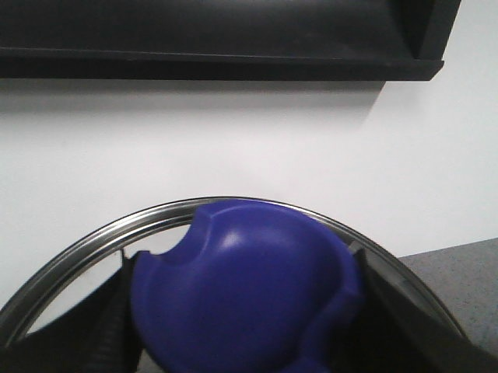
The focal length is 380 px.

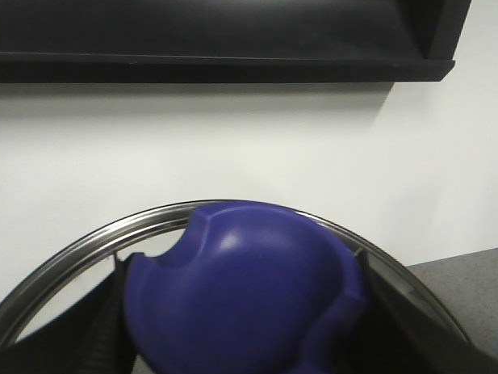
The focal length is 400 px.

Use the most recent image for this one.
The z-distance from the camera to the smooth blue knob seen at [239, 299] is 4.2 inches.
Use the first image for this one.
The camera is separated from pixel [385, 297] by 3.7 inches.
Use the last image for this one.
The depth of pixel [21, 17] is 10.9 inches.
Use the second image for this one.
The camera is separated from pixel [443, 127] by 20.3 inches.
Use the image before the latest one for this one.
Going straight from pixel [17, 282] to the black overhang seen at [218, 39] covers 12.5 inches.
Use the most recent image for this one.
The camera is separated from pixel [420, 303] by 3.5 inches.
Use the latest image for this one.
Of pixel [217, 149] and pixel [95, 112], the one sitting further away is pixel [217, 149].
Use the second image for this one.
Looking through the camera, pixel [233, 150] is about 16.7 inches away.
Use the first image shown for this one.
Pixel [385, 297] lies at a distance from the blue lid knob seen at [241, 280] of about 1.5 inches.
